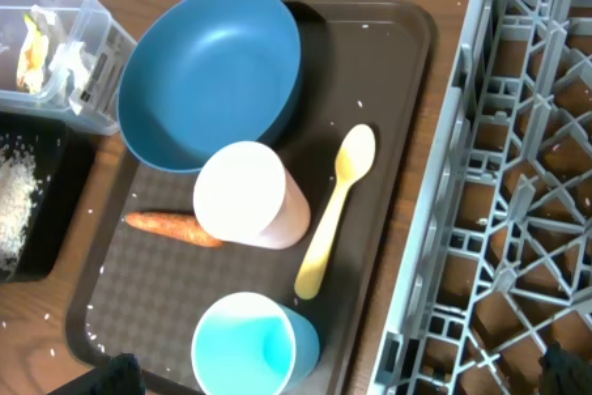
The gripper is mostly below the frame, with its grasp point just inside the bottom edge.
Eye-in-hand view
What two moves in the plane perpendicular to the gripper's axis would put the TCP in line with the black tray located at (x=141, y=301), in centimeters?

19 centimeters to the left, 16 centimeters down

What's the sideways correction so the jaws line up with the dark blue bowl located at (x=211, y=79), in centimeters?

14 centimeters to the left

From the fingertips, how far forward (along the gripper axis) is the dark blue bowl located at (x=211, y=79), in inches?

16 inches

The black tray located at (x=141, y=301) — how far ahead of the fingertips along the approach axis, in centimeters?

28 centimeters

